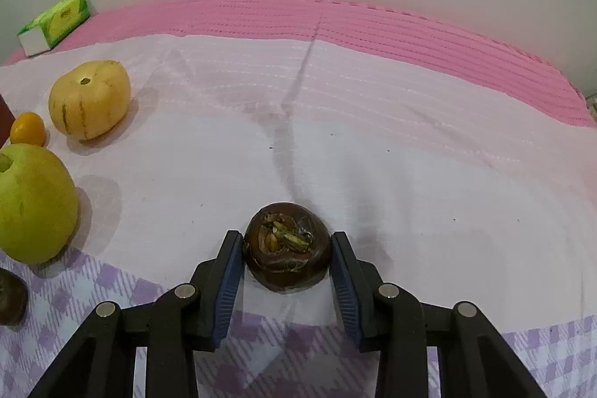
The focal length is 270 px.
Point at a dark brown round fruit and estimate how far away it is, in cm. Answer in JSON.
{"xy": [282, 263], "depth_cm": 10.0}
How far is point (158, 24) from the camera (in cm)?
29.7
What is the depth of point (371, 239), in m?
0.128
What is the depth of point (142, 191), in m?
0.143
